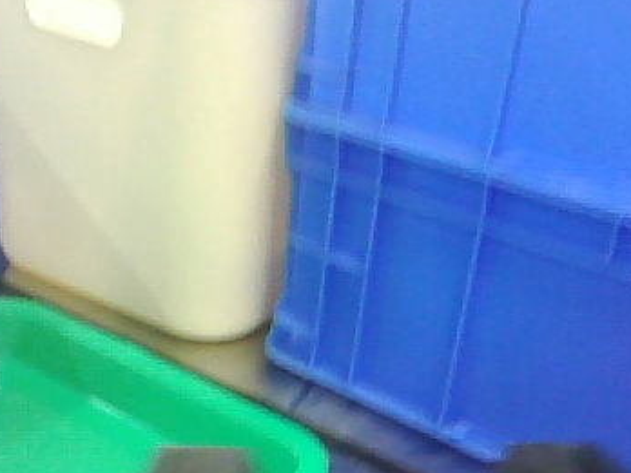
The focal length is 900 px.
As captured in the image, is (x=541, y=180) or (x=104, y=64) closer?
(x=541, y=180)

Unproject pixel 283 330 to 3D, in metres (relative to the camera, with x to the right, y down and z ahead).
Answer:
(-0.020, 0.060, 0.569)

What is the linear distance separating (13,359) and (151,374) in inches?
4.01

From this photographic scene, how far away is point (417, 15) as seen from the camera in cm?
46.3

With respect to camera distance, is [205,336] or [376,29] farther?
[205,336]

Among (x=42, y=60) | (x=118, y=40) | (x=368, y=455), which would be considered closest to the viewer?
(x=368, y=455)

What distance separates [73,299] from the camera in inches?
24.91

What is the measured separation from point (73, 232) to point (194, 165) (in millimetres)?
122

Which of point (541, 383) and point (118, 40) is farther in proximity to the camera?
point (118, 40)

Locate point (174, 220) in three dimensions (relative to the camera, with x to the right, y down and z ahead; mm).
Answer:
(-86, -10, 564)

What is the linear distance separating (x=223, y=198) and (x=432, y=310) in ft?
0.482

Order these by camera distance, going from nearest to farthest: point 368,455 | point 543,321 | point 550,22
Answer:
point 550,22
point 543,321
point 368,455

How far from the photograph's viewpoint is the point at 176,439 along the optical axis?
0.488 m

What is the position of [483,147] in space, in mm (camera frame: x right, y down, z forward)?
(87, -46, 461)

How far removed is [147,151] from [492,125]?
0.215 m

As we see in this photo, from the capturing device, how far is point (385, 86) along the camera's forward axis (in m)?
0.485

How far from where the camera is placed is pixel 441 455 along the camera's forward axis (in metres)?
0.505

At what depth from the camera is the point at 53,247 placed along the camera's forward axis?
0.633m

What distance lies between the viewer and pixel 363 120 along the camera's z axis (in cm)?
49.8

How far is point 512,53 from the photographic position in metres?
0.440

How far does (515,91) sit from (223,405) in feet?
0.726

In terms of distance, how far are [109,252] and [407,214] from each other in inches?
8.50

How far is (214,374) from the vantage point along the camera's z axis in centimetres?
56.2
